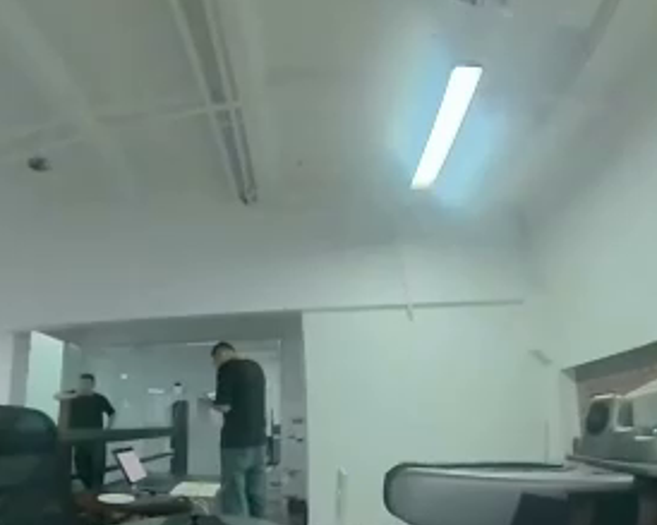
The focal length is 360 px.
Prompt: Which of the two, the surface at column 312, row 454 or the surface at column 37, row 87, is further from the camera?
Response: The surface at column 312, row 454 is further away.

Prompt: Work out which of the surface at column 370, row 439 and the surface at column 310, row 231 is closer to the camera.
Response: It looks like the surface at column 370, row 439 is nearer.

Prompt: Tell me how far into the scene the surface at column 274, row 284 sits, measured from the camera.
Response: Estimated at 3.56 metres.

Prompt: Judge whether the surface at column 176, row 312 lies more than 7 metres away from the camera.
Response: no

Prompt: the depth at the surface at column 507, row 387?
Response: Close to 3.56 metres.

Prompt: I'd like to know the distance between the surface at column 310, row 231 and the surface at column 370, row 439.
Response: Just about 2.10 metres.

